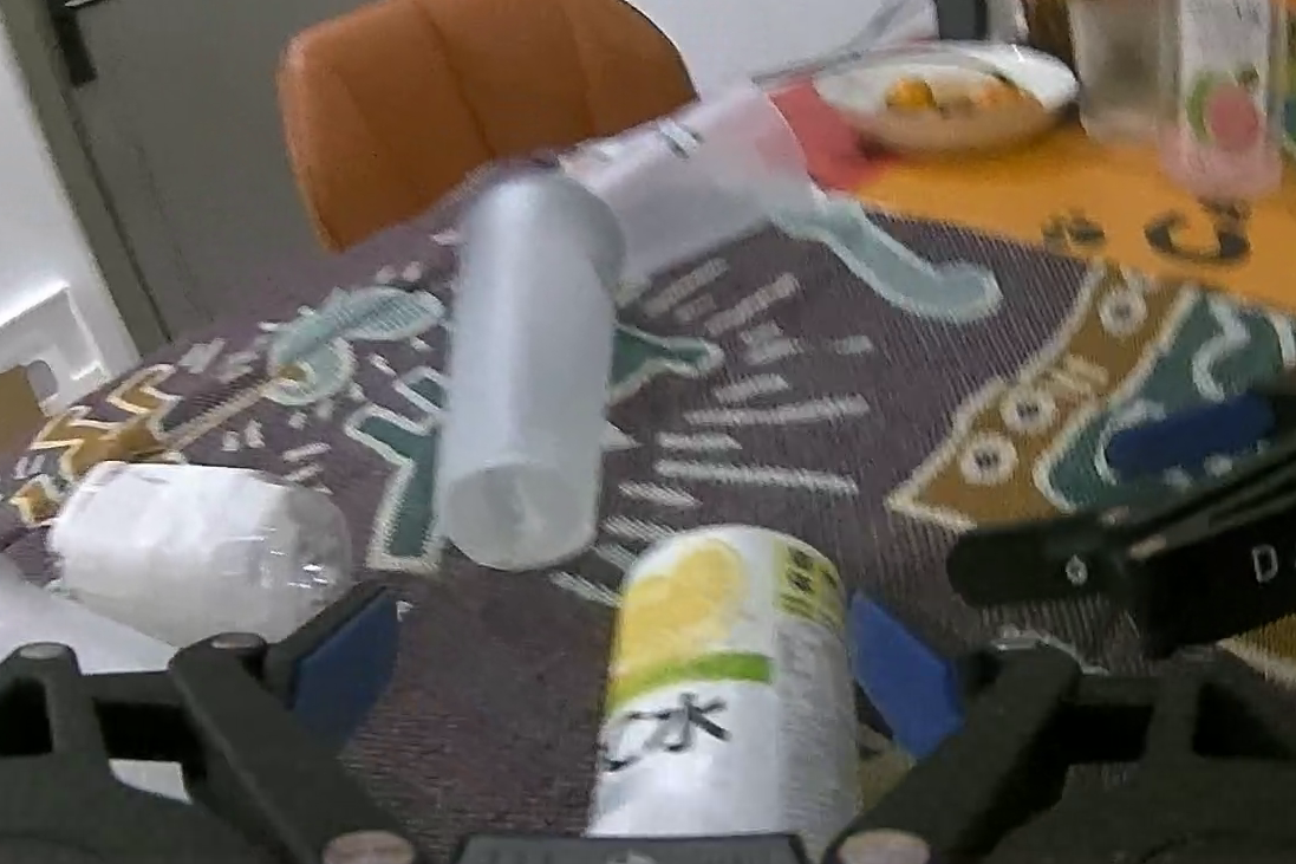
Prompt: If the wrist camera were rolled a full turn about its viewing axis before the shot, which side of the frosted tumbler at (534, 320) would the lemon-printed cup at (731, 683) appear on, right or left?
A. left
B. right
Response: B

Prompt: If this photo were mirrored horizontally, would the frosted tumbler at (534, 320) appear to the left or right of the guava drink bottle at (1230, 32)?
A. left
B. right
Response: B

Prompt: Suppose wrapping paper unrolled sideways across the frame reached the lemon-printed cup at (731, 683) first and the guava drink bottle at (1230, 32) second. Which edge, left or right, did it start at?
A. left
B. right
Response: A

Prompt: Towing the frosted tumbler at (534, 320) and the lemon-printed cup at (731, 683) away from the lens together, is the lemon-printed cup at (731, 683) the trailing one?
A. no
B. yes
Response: B

